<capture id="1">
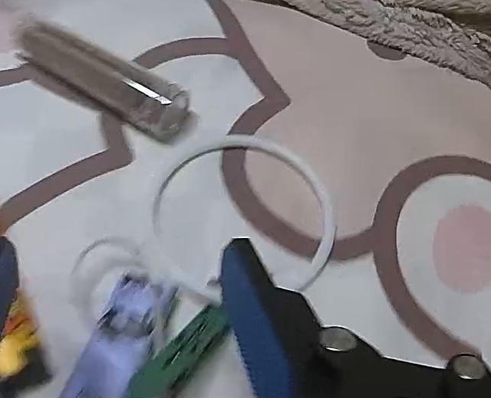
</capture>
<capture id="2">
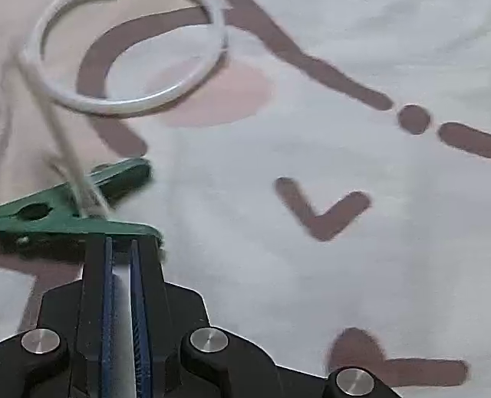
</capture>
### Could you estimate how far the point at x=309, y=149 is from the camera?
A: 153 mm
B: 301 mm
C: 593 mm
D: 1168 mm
A: 153 mm

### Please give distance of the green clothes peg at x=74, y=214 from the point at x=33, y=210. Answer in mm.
14 mm

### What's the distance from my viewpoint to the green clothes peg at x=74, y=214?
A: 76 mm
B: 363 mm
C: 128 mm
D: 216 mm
C: 128 mm

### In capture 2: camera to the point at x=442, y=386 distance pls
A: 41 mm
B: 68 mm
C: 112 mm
C: 112 mm

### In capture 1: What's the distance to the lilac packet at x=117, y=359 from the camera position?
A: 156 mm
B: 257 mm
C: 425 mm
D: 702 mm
A: 156 mm

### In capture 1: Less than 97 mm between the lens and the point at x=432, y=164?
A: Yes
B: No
B: No

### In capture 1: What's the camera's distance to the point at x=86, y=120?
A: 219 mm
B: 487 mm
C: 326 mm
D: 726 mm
A: 219 mm

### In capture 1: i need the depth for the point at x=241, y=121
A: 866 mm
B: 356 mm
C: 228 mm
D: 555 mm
C: 228 mm

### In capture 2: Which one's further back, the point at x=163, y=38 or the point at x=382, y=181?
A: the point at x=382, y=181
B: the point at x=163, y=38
B: the point at x=163, y=38

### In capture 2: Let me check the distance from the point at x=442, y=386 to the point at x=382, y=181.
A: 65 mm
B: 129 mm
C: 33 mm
A: 65 mm

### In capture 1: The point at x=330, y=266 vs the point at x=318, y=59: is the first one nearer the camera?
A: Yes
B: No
A: Yes

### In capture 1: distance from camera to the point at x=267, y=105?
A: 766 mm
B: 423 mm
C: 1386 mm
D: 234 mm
D: 234 mm

